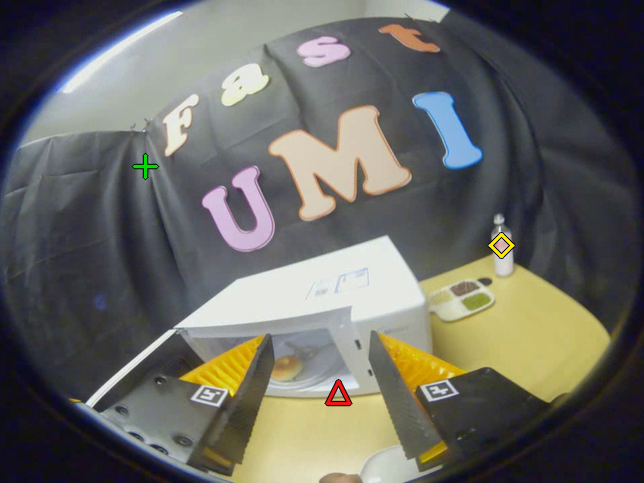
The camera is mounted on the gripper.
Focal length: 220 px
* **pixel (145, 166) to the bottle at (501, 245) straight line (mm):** 1487
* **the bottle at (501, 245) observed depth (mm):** 450
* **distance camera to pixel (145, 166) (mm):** 748
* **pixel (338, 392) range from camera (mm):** 285
